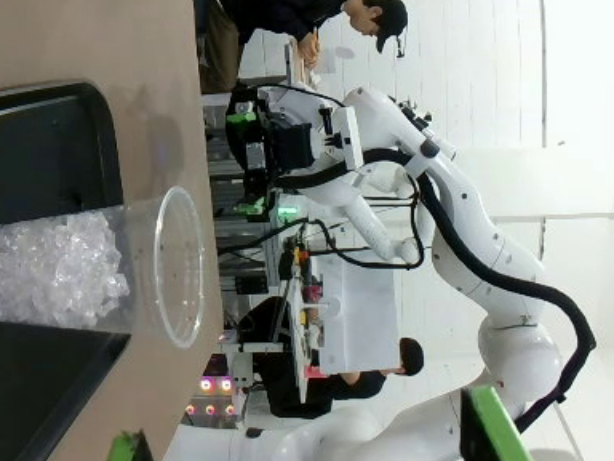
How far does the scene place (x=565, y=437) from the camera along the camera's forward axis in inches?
124.44

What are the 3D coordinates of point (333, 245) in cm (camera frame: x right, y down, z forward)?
(12.6, 7.1, 274.1)

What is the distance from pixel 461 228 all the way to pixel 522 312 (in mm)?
146

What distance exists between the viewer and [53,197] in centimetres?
45.3

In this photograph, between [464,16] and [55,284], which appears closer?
[55,284]

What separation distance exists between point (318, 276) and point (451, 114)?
1723 mm

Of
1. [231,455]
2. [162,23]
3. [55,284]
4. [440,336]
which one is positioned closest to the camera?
[55,284]

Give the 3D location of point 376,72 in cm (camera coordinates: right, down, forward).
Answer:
(48.2, -109.8, 388.5)

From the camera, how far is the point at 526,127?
381.6cm

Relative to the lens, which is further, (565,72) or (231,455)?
(565,72)

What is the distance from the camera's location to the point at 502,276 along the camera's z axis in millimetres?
735

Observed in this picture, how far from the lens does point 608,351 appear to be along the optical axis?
400.6 centimetres

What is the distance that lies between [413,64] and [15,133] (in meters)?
3.727

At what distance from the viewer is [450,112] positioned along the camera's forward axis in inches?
152.96

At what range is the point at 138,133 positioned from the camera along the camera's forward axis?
64.1cm

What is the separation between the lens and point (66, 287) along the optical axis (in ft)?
0.974

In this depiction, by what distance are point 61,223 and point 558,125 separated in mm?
4021

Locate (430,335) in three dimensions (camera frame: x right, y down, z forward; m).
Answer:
(0.987, 0.824, 4.441)

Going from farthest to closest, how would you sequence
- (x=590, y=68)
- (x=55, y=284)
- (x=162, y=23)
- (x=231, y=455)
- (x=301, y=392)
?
(x=590, y=68) > (x=301, y=392) > (x=231, y=455) > (x=162, y=23) > (x=55, y=284)

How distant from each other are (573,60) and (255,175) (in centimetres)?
371.7

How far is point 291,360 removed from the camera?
2.863 metres

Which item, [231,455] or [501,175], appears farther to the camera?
[501,175]

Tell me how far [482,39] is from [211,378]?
2.823 metres
